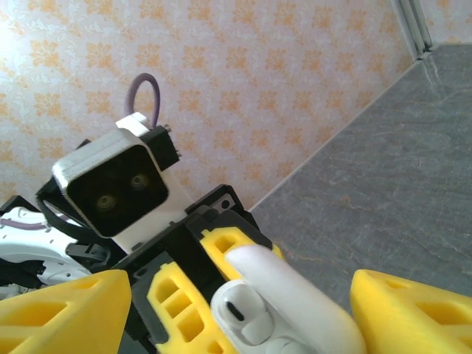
- Where does the earbud at (x=243, y=310) sit relative to the end effector, in its frame, along all three axes?
- 0.1 cm to the right, 1.6 cm down, 0.2 cm forward
